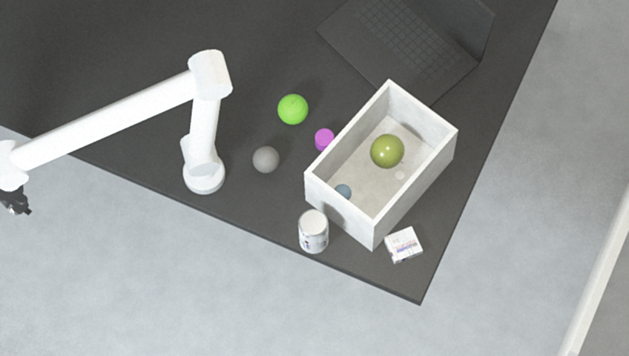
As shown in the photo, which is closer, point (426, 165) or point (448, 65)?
point (426, 165)

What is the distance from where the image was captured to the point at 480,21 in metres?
3.539

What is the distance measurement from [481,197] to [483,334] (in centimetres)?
40.7

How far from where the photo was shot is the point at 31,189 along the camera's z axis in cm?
439.6

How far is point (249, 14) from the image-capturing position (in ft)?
12.262

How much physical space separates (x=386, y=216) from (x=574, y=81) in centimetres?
131.8

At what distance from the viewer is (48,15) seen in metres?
3.744

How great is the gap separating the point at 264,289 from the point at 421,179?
3.156 ft

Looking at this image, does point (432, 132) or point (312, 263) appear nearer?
point (432, 132)

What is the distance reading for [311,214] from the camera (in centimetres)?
340.9

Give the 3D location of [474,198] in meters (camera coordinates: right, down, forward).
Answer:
(0.458, 0.058, 4.367)

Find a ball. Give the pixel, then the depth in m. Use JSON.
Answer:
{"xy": [265, 159], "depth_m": 3.527}

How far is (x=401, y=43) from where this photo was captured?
368.8 centimetres

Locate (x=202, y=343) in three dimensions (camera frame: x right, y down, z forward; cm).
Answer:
(-30.9, 45.7, 421.8)

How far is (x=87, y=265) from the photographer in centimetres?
430.7

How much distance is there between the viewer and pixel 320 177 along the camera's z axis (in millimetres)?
3489

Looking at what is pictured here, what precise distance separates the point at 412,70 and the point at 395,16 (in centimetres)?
14.9

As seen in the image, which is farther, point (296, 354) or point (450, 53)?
point (296, 354)
